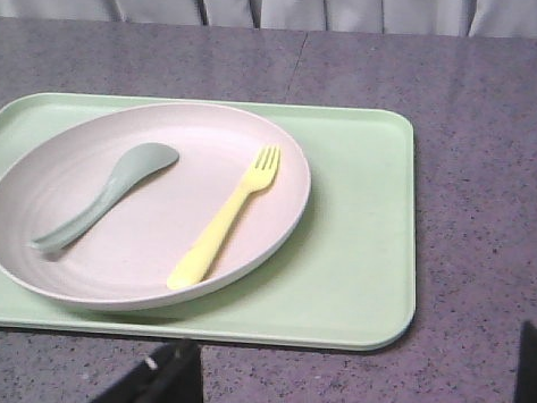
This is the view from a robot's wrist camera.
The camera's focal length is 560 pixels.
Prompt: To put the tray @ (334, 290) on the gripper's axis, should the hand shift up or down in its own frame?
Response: To aim directly at the tray @ (334, 290), the end effector must shift, in its own frame, down.

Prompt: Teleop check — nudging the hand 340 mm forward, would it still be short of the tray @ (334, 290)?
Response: No

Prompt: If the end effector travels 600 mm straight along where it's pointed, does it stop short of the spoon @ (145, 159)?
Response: No

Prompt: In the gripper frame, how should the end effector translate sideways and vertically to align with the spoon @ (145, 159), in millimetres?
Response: It's 166 mm left and 37 mm down in the gripper's frame.

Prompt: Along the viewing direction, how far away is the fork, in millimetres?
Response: Looks like 384 mm.

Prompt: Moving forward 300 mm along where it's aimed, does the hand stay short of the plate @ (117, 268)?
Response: No

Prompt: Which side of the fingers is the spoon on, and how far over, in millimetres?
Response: Roughly 166 mm left.

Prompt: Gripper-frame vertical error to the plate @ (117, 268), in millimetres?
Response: The TCP, moving up or down in the gripper's frame to center on the plate @ (117, 268), needs to go 92 mm down.

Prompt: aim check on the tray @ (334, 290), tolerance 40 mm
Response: No

